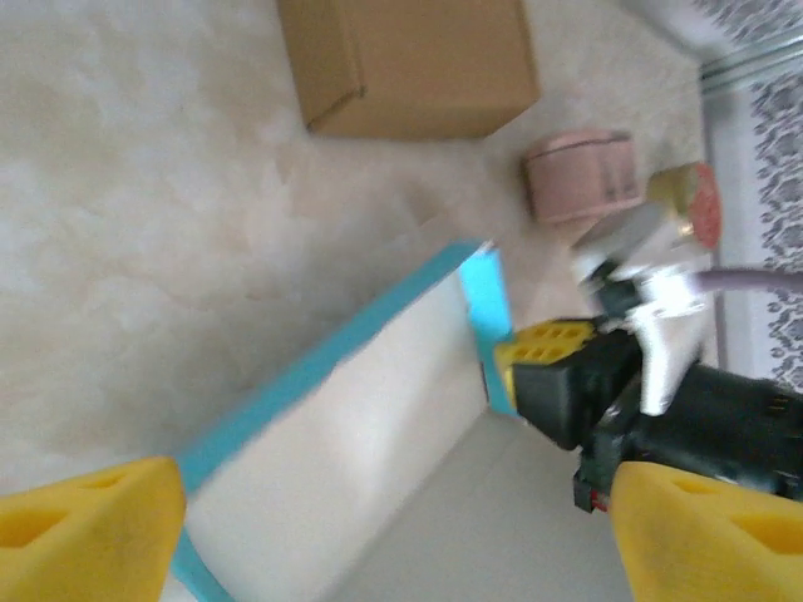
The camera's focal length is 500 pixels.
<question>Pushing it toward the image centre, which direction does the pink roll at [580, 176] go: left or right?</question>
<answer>left</answer>
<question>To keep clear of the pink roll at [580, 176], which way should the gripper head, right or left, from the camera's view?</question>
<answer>left</answer>
